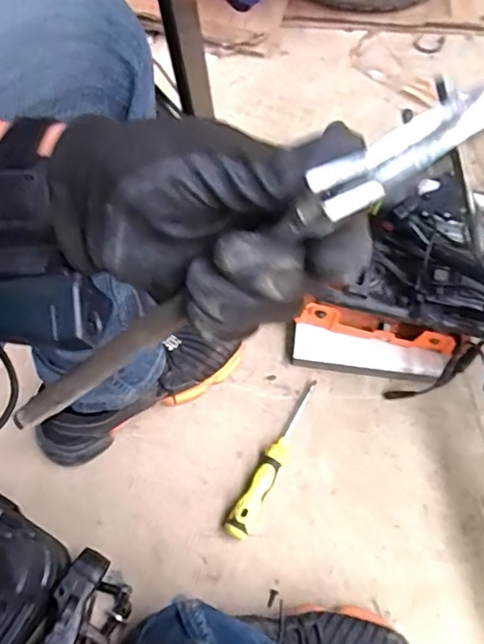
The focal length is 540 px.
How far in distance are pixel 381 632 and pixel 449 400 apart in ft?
0.903

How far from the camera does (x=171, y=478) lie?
0.629 m

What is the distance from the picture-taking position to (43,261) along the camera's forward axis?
24.8cm

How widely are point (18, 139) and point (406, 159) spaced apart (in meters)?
0.169

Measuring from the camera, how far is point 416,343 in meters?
0.661

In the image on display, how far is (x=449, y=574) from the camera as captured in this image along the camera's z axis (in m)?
0.585

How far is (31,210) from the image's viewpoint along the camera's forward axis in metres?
0.230

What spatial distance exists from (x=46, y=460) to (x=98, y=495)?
0.246 ft

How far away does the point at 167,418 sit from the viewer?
66.5cm

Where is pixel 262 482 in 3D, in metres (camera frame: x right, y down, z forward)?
(0.023, 0.177, 0.600)

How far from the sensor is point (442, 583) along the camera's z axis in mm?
581

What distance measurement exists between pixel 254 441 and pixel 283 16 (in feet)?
2.613

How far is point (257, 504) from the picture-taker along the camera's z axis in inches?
23.29

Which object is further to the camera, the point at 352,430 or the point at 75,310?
the point at 352,430

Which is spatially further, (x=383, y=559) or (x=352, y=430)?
(x=352, y=430)

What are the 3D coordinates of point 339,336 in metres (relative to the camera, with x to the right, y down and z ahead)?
(0.122, 0.018, 0.677)

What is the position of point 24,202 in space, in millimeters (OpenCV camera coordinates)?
(-92, -51, 229)

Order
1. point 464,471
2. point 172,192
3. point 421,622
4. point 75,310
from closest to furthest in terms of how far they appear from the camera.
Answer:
point 172,192 < point 75,310 < point 421,622 < point 464,471

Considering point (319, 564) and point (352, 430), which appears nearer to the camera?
point (319, 564)

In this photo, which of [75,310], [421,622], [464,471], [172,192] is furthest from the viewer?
[464,471]

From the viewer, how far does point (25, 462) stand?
2.089 ft

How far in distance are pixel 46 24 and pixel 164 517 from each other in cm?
50.2

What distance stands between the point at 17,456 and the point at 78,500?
3.55 inches
